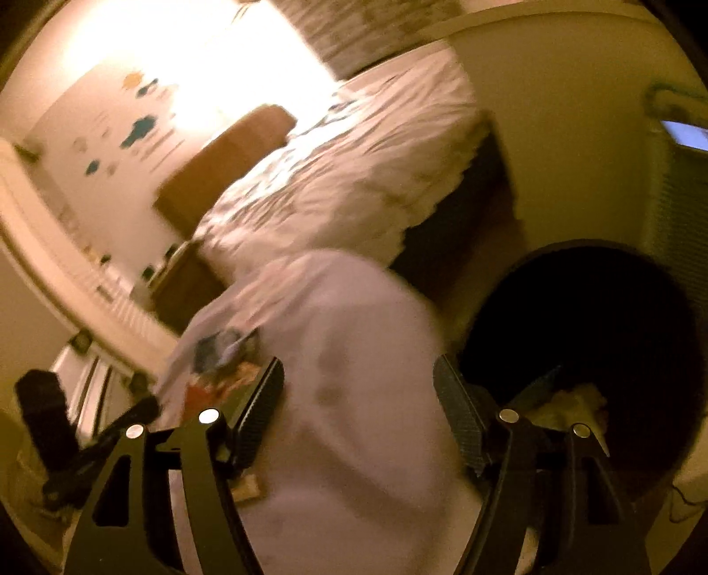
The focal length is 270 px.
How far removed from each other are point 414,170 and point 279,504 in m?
0.73

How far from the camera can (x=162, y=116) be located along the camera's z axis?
1614mm

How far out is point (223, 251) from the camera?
1.26 meters

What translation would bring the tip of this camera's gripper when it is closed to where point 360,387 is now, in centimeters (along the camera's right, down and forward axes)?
(0.3, 3.1, 6.5)

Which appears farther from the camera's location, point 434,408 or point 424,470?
point 434,408

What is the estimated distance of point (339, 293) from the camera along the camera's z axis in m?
0.28

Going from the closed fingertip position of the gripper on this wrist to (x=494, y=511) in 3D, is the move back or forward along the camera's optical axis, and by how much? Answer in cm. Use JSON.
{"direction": "back", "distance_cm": 9.0}

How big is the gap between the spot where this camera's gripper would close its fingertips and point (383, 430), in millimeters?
63

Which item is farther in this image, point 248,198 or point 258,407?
point 248,198

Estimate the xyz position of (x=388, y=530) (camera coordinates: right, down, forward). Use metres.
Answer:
(0.020, 0.138, 0.117)

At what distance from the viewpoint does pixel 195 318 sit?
48.6 centimetres

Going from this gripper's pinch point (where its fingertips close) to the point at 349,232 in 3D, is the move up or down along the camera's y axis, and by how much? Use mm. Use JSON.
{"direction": "up", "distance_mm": 173}

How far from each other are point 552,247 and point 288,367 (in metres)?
0.30

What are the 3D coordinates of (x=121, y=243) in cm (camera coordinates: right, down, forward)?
(-199.8, -45.2, 167.7)

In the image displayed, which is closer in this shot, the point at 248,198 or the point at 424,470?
the point at 424,470

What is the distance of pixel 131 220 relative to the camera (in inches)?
66.97

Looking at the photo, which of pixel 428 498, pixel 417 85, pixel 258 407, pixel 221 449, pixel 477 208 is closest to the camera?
pixel 221 449

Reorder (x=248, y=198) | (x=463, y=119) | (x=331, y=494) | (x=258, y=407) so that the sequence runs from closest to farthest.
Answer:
(x=258, y=407), (x=331, y=494), (x=463, y=119), (x=248, y=198)

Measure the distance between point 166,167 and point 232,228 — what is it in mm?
1252

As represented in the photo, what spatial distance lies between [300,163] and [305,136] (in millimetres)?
729

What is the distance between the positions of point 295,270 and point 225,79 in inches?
111.13

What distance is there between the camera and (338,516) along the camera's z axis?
13.7 cm

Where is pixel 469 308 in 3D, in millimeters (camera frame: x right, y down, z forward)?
(350, 40, 791)

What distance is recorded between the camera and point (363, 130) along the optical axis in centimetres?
125.9

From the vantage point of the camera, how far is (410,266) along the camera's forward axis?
666 millimetres

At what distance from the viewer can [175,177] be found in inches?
71.42

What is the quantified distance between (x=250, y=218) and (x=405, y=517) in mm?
1457
